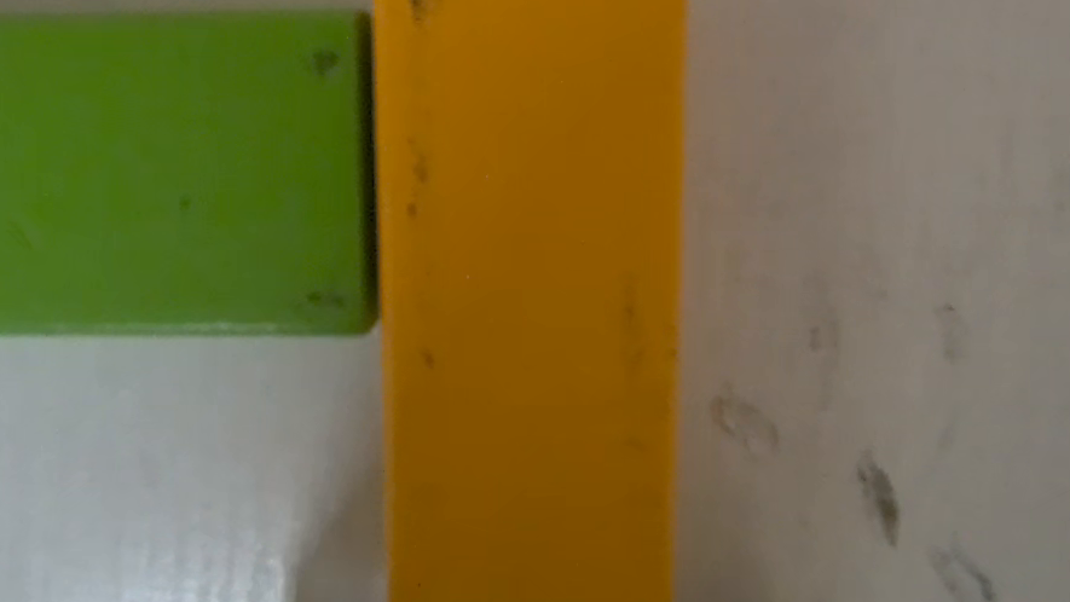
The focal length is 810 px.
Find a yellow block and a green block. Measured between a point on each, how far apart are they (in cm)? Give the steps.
Yellow block: at (468, 142), depth ≈ 7.1 cm
Green block: at (9, 177), depth ≈ 7.4 cm
Difference in the image plane ≈ 4.2 cm
Depth difference = 7.4 - 7.1 = 0.3 cm
Total distance = sqrt(difference in the image plane^2 + depth difference^2) = sqrt(4.2^2 + 0.3^2) = 4.2 cm
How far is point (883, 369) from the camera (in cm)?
9.3
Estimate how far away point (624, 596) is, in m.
0.077
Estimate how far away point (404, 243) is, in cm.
7.3
